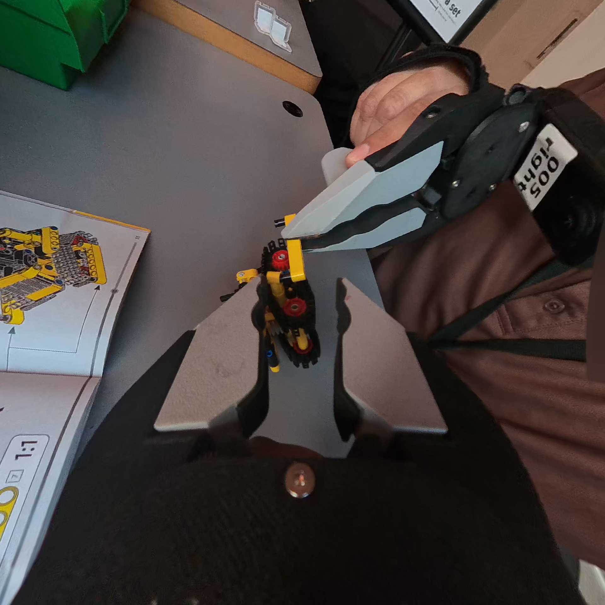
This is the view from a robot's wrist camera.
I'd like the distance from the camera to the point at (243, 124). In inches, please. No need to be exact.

Roughly 13in.

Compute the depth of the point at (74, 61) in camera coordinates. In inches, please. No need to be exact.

Roughly 8in.

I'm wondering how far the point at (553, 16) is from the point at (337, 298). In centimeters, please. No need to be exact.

Roughly 438cm.

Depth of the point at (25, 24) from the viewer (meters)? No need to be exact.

Roughly 0.19m.

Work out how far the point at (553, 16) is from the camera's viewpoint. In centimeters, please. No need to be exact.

Roughly 247cm.

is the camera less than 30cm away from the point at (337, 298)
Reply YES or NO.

YES.

